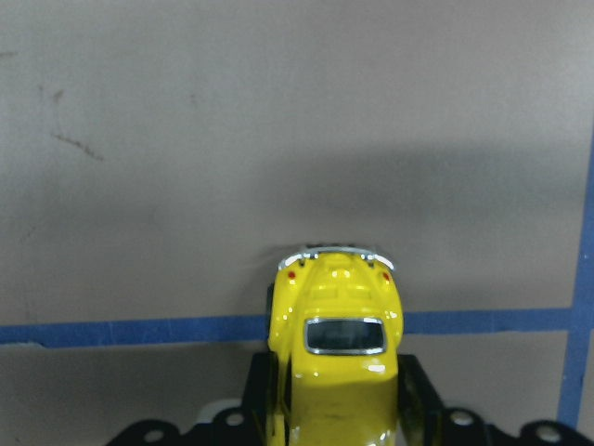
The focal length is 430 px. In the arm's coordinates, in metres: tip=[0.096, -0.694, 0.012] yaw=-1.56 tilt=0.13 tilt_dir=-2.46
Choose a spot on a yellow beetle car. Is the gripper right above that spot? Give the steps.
Yellow beetle car: pixel (335, 334)
Spot straight below the gripper: (332, 378)
Offset right in the image ≈ -0.004 m
Offset up in the image ≈ 0.028 m
Image right, in the arm's axes = (cos(yaw), sin(yaw)) = (cos(-1.56), sin(-1.56)) = (0.011, -1.000)
Image up, in the arm's axes = (-sin(yaw), cos(yaw)) = (1.000, 0.011)
Move = offset right * image right + offset up * image up = -0.004 * (0.011, -1.000) + 0.028 * (1.000, 0.011) = (0.028, 0.004) m
Target = tip + move = (0.096, -0.694) + (0.028, 0.004) = (0.124, -0.690) m
Length of the move = sqrt(0.028^2 + 0.004^2) = 0.028 m
Lined up (within 0.02 m)? 0.028 >= 0.02, so no
